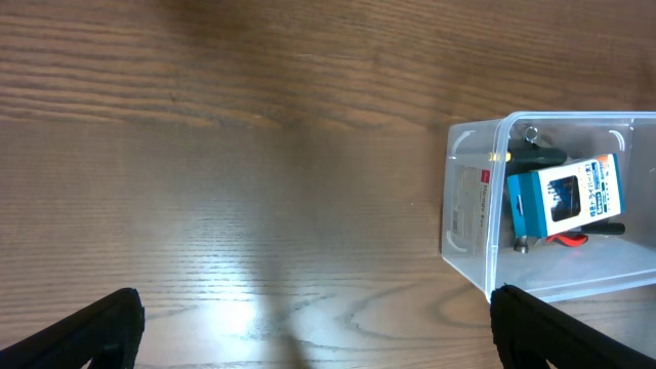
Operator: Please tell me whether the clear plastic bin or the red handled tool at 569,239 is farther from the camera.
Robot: The red handled tool.
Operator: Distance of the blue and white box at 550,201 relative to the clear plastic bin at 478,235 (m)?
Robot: 0.122 m.
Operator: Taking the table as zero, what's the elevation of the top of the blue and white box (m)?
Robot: 0.050 m.
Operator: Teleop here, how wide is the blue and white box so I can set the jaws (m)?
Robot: 0.074 m.
